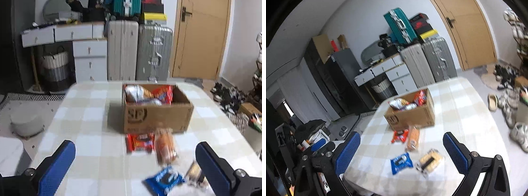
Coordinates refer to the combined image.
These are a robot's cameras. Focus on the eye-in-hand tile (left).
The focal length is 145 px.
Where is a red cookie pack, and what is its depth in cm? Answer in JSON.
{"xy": [139, 143], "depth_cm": 45.1}
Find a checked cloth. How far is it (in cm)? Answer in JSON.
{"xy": [92, 117], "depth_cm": 57.6}
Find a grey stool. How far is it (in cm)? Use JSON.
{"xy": [26, 122], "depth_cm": 94.8}
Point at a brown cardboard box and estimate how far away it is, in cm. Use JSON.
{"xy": [156, 110], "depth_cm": 47.1}
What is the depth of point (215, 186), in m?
0.07
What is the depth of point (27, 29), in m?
1.36
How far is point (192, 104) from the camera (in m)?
0.48
